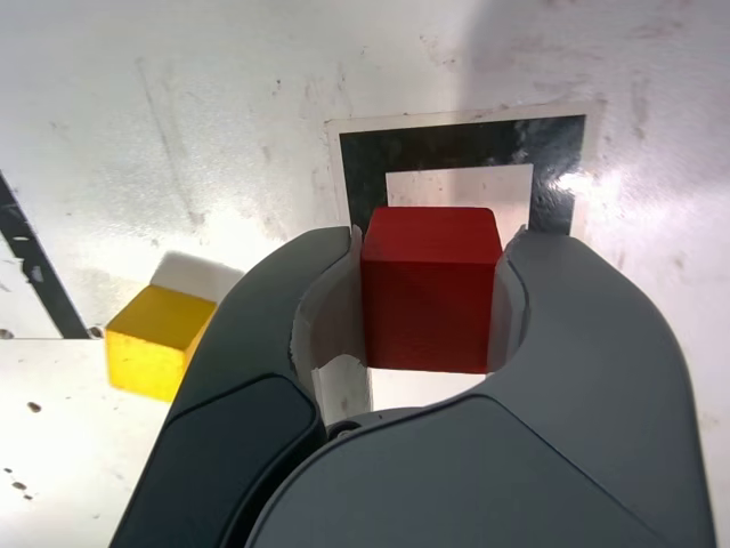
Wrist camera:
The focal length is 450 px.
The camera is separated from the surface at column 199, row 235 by 22 centimeters.
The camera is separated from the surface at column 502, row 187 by 19 centimeters.
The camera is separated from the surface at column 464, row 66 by 17 centimeters.
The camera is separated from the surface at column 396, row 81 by 17 centimeters.
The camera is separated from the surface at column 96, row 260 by 24 centimeters.
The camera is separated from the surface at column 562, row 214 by 19 centimeters.
